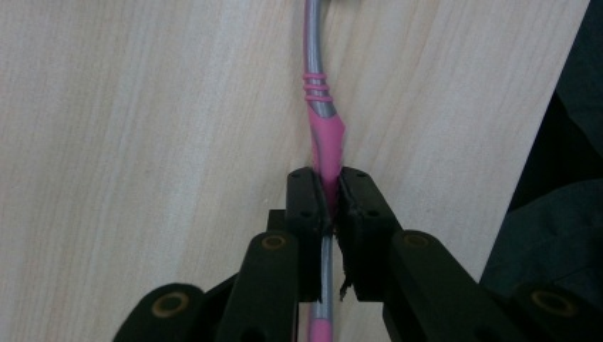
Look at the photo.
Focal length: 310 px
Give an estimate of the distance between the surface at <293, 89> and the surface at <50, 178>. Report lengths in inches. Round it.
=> 4
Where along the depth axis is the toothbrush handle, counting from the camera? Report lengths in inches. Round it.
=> 3
